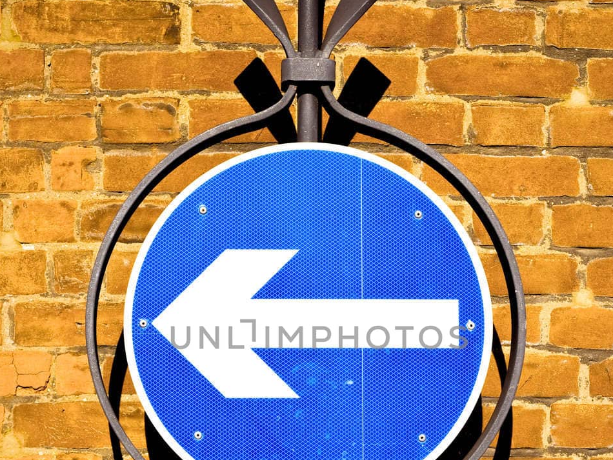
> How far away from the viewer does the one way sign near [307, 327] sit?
Close to 1.96 m.
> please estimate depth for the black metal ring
Maybe 2.07 m.
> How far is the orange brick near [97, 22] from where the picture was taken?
It's about 2.20 m away.
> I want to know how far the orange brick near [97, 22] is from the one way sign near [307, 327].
Roughly 0.64 m in a straight line.
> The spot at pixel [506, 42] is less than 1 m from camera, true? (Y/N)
N.
